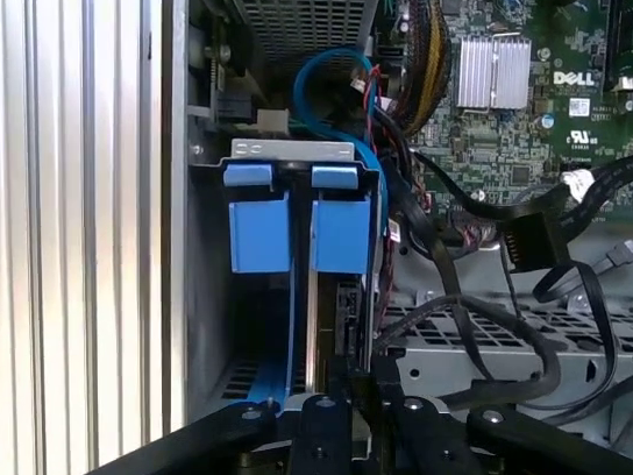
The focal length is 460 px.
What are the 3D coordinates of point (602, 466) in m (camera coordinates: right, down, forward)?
(0.053, 0.042, 0.084)

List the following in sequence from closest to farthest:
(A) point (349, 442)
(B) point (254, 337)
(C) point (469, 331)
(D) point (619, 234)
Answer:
(A) point (349, 442)
(C) point (469, 331)
(B) point (254, 337)
(D) point (619, 234)

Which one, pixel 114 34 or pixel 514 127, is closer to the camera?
pixel 514 127

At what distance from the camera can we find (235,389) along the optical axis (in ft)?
0.745

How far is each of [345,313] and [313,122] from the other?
0.100 m

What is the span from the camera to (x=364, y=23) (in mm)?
183

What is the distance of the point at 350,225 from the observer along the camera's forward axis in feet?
0.548

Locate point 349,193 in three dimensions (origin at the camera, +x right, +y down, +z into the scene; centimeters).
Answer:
(1.2, -1.6, 17.0)

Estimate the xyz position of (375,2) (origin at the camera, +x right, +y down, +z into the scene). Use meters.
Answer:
(0.021, -0.084, 0.163)

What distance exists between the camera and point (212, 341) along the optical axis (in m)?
0.217

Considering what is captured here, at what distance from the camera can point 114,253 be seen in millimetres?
331

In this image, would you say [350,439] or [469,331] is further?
[469,331]

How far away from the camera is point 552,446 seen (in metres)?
0.090

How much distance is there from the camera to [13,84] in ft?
1.050

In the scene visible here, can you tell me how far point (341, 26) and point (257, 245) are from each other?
3.76 inches

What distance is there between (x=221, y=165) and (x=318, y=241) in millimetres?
45

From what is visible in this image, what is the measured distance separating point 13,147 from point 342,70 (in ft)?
0.808

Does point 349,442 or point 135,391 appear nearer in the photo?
point 349,442

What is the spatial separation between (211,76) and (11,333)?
278mm

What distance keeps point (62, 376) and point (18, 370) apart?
3.3 cm

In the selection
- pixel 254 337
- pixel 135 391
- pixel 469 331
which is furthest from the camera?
pixel 135 391

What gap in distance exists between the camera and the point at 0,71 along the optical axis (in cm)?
31.9

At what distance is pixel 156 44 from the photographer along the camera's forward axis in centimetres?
31.6
